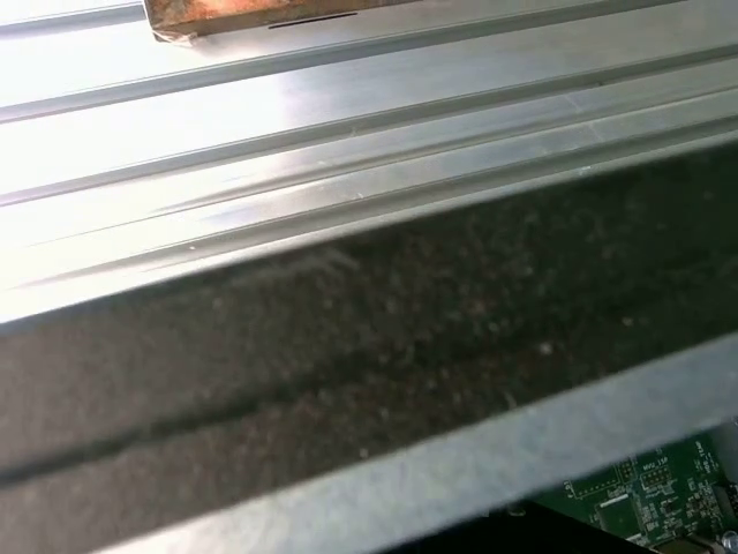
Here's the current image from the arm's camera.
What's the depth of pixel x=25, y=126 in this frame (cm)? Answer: 19.5 centimetres.
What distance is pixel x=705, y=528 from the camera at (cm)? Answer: 18.0 centimetres.
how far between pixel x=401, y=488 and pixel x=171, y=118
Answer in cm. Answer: 21.6 centimetres.
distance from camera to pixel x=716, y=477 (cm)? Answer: 18.5 centimetres.
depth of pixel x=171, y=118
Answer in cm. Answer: 20.3 centimetres.
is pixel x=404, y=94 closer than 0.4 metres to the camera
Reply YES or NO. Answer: YES.
